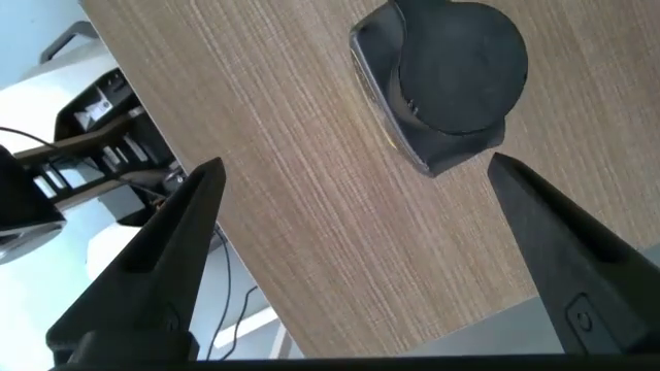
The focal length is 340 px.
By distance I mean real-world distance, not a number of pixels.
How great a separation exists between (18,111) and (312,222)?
906 mm

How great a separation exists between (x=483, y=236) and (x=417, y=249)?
4.4cm

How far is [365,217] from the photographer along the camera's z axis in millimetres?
225

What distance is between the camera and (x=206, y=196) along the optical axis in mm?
106

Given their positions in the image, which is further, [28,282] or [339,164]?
[28,282]

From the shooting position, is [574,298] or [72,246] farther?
[72,246]

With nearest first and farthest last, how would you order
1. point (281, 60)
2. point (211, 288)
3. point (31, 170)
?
point (281, 60), point (31, 170), point (211, 288)

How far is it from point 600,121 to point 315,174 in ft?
0.581

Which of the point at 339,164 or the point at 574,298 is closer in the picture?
the point at 574,298

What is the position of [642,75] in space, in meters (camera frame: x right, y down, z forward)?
(0.183, -0.063, 0.197)

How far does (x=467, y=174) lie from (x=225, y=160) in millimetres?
157

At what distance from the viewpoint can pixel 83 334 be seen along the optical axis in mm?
62

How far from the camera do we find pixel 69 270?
1105 millimetres

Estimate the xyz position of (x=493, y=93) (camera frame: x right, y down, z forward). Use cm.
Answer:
(3.9, -2.2, 8.1)

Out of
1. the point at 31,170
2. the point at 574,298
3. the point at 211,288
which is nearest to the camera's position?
the point at 574,298

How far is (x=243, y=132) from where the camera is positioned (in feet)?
0.721

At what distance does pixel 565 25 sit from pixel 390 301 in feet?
0.664

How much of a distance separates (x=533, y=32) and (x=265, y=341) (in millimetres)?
1142

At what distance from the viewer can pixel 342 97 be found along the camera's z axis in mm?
211

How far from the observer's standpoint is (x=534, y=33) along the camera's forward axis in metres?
0.197

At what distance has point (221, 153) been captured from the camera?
0.223 meters

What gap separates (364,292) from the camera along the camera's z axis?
237 mm

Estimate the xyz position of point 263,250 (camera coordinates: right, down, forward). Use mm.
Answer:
(-46, 46, 235)
